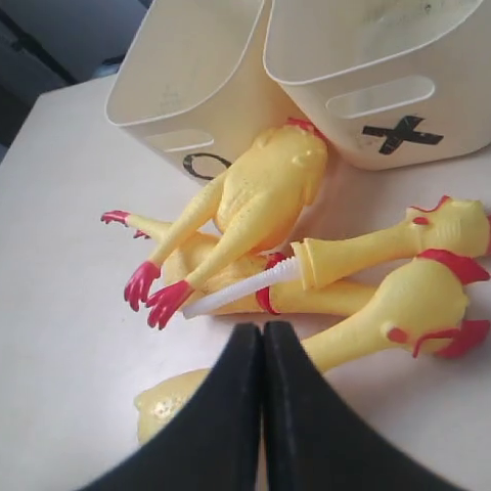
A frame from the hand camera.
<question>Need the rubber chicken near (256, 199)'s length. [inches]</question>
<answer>around 8.2 inches</answer>
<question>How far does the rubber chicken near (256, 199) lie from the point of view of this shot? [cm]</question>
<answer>around 42.1 centimeters</answer>
